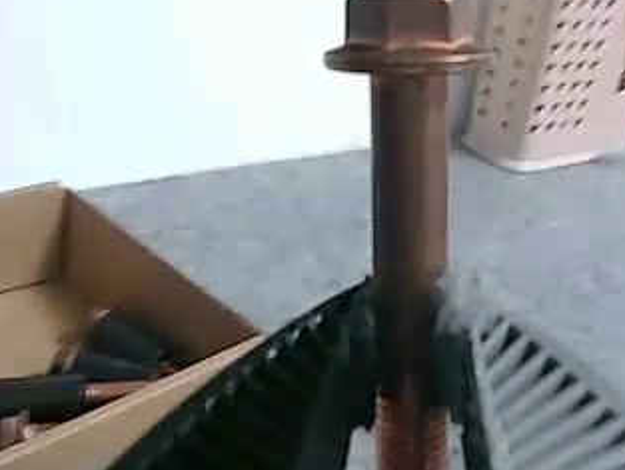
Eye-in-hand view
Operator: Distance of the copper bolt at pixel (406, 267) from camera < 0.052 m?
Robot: No
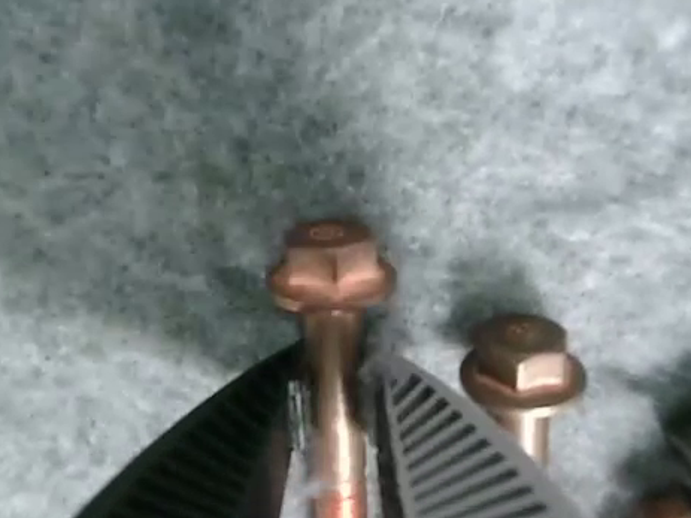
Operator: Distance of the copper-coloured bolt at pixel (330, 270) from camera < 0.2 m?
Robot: Yes
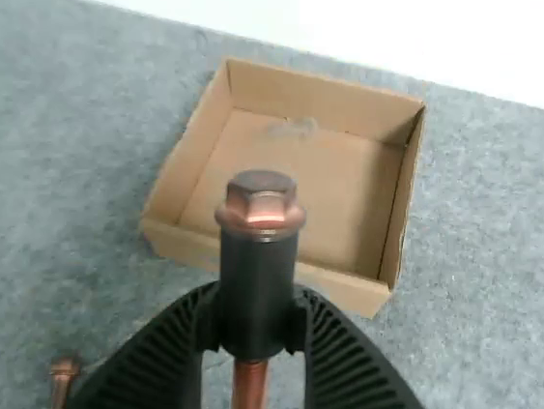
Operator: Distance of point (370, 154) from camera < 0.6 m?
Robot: Yes
